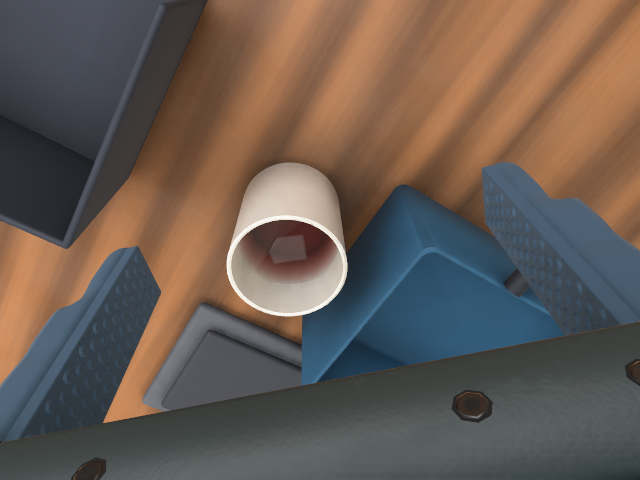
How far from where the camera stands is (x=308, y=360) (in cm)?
32.2

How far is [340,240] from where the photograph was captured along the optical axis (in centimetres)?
26.0

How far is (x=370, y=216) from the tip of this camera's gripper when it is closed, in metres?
0.20

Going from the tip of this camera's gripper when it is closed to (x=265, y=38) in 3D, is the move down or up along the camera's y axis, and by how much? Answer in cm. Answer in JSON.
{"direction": "up", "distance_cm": 11.9}

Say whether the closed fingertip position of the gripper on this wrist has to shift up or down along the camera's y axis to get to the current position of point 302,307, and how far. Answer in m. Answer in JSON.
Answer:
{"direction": "down", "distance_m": 0.043}

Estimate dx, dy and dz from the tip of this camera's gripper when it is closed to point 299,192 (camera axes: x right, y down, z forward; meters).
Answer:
(-0.009, -0.026, 0.122)

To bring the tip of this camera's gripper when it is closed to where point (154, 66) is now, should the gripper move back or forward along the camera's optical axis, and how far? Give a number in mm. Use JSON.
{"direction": "forward", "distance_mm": 62}

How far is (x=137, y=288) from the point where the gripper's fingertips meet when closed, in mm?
57

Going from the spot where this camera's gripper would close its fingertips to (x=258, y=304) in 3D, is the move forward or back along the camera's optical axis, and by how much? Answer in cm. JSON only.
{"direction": "forward", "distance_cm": 12.5}

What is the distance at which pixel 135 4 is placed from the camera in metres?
0.26

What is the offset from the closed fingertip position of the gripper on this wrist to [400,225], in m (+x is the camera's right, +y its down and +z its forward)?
(0.053, -0.007, 0.139)

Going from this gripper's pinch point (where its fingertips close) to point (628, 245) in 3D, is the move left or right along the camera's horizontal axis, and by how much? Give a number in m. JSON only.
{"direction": "right", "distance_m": 0.066}

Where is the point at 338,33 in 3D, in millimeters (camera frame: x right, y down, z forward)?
(11, -124, 280)

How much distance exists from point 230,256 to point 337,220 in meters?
0.07

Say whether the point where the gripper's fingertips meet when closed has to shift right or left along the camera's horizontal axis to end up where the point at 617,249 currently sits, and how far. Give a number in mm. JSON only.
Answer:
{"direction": "right", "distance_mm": 63}

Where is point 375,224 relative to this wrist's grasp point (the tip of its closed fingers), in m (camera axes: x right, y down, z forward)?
(0.042, -0.009, 0.175)

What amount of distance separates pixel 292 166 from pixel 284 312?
96mm

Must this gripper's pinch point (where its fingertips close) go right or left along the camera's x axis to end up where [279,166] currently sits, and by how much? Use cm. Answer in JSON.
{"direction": "left", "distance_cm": 2.4}

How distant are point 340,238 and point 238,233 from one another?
2.22 inches

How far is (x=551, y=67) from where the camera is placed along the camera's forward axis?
293 millimetres
